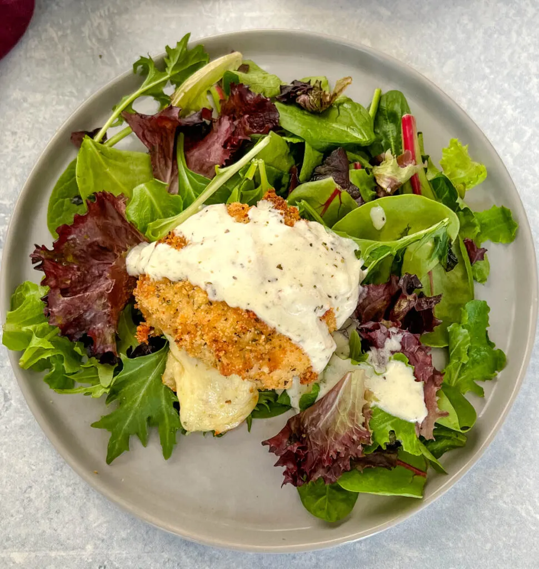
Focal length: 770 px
From the breaded chicken breast at pixel (225, 323) to the red leaf lettuce at pixel (90, 273) it is 7.6cm.
From point (168, 151) to the red stem of chard at pixel (412, 146) it is 12.7cm.
From point (240, 51) to point (192, 191) it is 8.6cm.
In the depth comparison of the red stem of chard at pixel (412, 146) and the breaded chicken breast, the closer one is the breaded chicken breast.
The red leaf lettuce at pixel (90, 273) sits 37.3cm from the camera.
Point (192, 191) has a depth from the camera of 39.1cm.
From the lens, point (168, 151) is about 39.9cm away.
